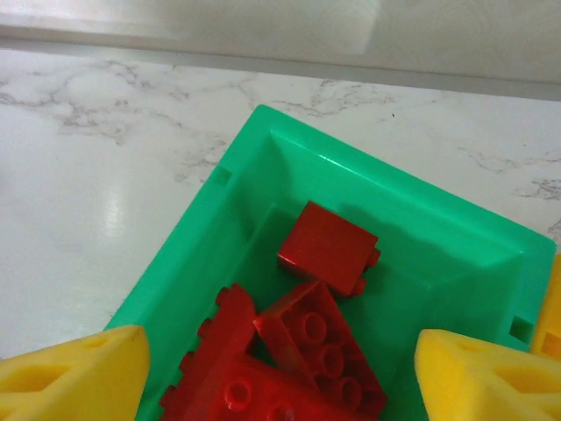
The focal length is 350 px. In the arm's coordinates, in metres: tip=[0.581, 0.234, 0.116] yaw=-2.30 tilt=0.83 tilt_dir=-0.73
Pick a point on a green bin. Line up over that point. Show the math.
Green bin: pixel (255, 194)
Spot straight below the gripper: (282, 352)
Offset right in the image ≈ -0.013 m
Offset up in the image ≈ 0.065 m
Image right, in the arm's axes = (cos(yaw), sin(yaw)) = (cos(-2.30), sin(-2.30)) = (-0.666, -0.746)
Image up, in the arm's axes = (-sin(yaw), cos(yaw)) = (0.746, -0.666)
Move = offset right × image right + offset up × image up = -0.013 × (-0.666, -0.746) + 0.065 × (0.746, -0.666) = (0.057, -0.034) m
Goal = tip + move = (0.581, 0.234) + (0.057, -0.034) = (0.638, 0.200) m
Length of the move = √(0.057² + (-0.034)²) = 0.066 m
Lined up before the move (within 0.02 m)? 0.066 ≥ 0.02, so no
